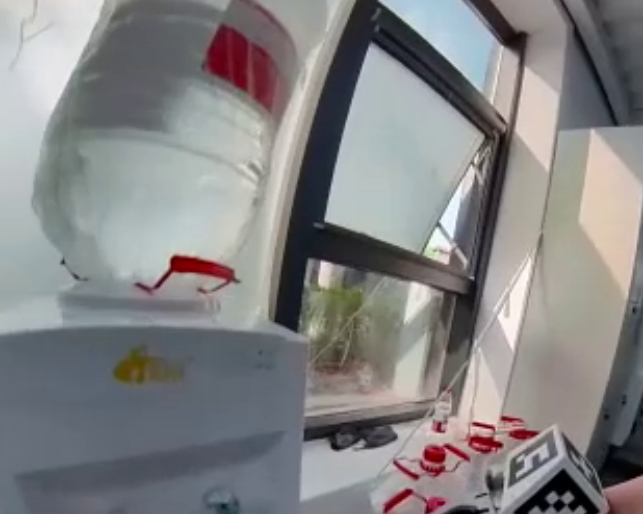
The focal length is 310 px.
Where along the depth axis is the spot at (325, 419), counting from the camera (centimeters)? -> Approx. 105.8 cm.
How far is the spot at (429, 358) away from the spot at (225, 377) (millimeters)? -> Approx. 1387 mm.
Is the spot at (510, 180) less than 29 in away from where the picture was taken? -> No.
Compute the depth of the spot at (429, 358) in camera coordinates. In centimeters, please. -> Approx. 145.6 cm.
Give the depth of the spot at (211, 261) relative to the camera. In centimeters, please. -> Approx. 36.4 cm.
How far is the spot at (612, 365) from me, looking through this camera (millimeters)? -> Approx. 800 mm.
